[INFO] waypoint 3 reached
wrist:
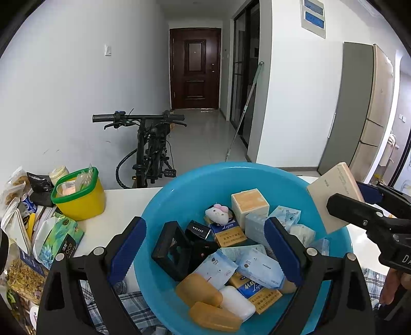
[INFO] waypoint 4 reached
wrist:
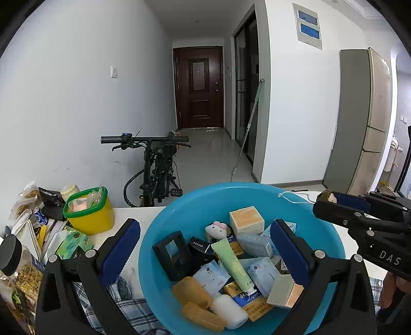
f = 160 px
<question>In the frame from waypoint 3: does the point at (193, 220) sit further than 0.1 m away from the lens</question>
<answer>yes</answer>
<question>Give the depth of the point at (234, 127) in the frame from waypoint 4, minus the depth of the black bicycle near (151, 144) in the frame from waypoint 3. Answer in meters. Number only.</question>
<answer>1.958</answer>
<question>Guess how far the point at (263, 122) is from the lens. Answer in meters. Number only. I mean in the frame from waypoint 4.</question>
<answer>1.451</answer>
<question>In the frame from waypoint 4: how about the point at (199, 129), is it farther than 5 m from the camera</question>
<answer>no</answer>
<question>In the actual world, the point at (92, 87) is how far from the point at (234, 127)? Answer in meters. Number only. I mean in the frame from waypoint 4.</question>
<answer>2.852</answer>
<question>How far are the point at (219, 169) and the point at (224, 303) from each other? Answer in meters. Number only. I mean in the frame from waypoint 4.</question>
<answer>2.029</answer>
